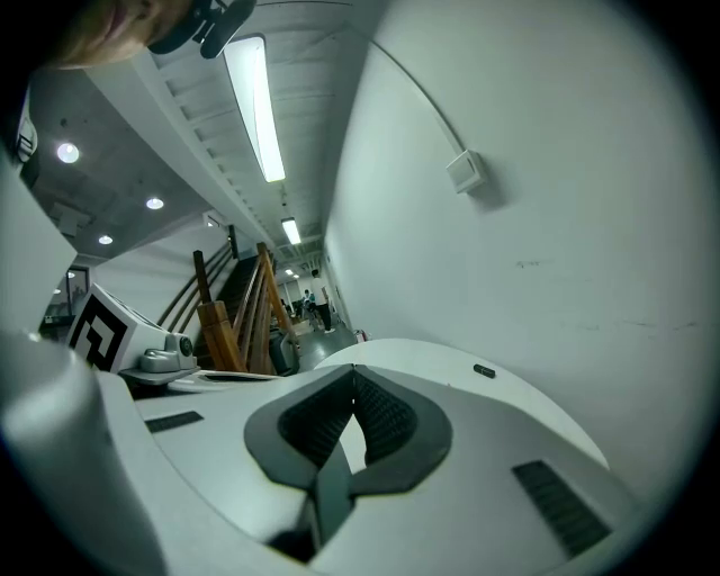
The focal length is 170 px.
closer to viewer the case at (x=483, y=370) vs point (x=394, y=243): The case at (x=483, y=370).
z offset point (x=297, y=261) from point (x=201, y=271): 126 cm.
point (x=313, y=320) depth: 424 cm.
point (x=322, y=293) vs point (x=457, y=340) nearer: Point (x=457, y=340).
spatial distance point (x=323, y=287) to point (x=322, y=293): 14 cm.
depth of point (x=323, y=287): 414 cm.
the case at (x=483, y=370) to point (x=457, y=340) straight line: 20 cm.
